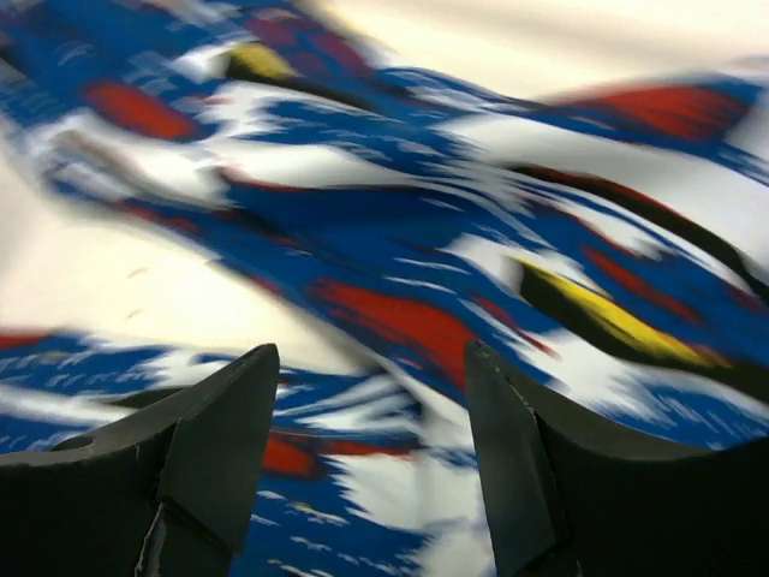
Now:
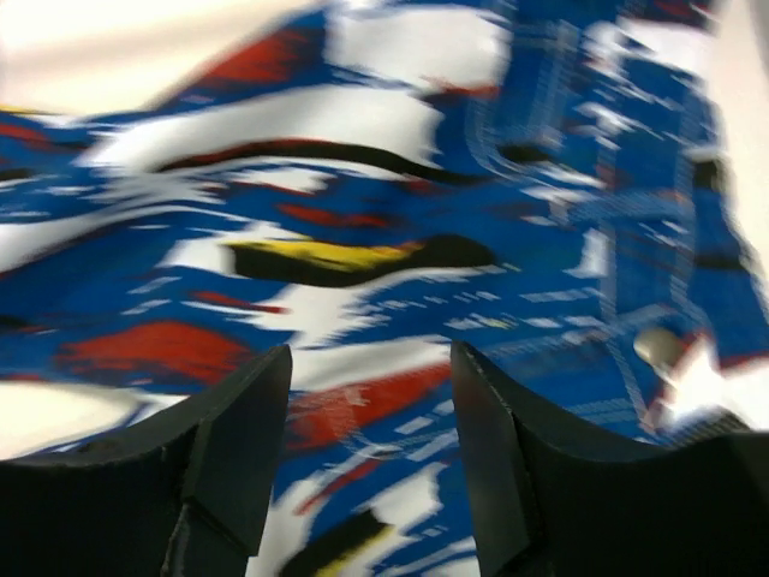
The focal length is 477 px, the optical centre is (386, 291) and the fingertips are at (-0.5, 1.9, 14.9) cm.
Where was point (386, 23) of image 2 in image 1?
out of view
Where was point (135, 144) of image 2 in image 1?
[503, 135]
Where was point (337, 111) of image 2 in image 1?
[705, 189]
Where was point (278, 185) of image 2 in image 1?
[600, 230]
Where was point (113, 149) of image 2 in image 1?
[480, 130]
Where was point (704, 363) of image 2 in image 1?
out of view
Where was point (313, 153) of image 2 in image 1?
[658, 219]
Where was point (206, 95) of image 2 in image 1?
[595, 119]
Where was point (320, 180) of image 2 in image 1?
[651, 248]
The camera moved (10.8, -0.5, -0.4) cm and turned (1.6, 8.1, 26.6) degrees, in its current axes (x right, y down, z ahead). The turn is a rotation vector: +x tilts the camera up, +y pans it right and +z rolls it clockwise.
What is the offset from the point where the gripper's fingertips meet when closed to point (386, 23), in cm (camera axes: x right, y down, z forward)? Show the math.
Same point in image 1: out of view, so can't triangulate
Depth ≈ 24.4 cm
Right of the camera ≈ 0.0 cm
Down from the camera ≈ -13.9 cm
From the fingertips = (right, down, depth) − fingertips = (0.0, -13.9, 24.4) − (-0.5, 1.9, 14.9) = (0.5, -15.8, 9.5) cm
Between the fingers? no
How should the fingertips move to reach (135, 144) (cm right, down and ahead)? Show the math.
Same point in image 1: (503, 135)
Lens distortion: small
Corrected for the turn = (503, 135) rotated by (-1.6, -8.1, -26.6) degrees = (358, 131)
Shift in x = 358 − 135 = 223 px
Pixels from centre = 358 − 386 = -28 px
Depth = (focal length × move right − pixels from centre × move ahead) ÷ shift = (477 × 10.8 − (-28) × (-0.4)) ÷ 223 = (5151.6 − 11.2) ÷ 223 = 5140.4 ÷ 223 = 23.1 cm
Right of the camera ≈ -12.4 cm
Down from the camera ≈ -7.2 cm
From the fingertips = (right, down, depth) − fingertips = (-12.4, -7.2, 23.1) − (-0.5, 1.9, 14.9) = (-11.9, -9.1, 8.2) cm
Between the fingers? no
